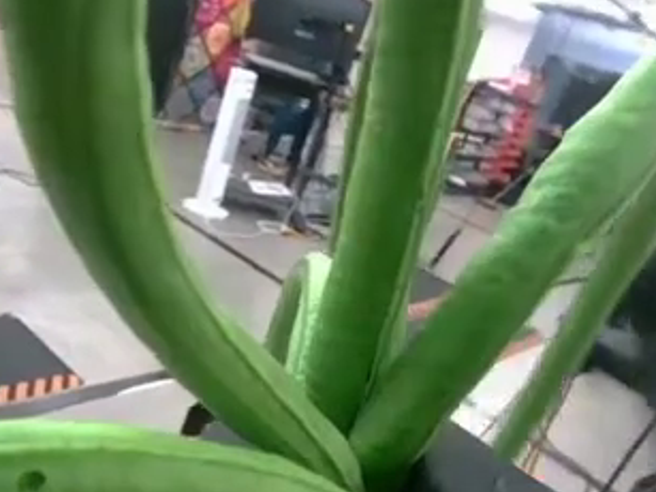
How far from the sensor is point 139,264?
64 mm

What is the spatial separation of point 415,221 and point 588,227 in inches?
0.80

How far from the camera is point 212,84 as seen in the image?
18.153ft

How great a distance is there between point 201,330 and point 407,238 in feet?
0.088

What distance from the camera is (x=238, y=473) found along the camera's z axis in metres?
0.063

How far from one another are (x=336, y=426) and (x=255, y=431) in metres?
0.014

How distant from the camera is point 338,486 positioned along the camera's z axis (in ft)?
0.245

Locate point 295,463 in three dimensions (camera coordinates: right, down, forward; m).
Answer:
(-0.004, 0.024, 0.075)

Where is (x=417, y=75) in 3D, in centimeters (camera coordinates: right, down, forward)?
(0.9, -1.8, 7.6)

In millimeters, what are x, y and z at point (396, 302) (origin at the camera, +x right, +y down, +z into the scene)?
(8, 7, 85)

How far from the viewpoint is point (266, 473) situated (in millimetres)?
66

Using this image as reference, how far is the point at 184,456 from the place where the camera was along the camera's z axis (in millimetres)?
61

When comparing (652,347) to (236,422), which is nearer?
(236,422)

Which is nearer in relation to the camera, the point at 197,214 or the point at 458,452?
the point at 458,452

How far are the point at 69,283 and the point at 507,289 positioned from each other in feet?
9.784

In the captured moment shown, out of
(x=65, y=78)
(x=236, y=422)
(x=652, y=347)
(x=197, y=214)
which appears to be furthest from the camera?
(x=197, y=214)

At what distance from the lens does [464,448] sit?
8.0cm

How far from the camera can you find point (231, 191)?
4.429 metres

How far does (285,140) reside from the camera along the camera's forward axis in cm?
473.4

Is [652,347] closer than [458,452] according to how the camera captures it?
No

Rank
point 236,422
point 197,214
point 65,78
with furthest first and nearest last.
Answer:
point 197,214 → point 236,422 → point 65,78

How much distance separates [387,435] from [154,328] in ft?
0.105
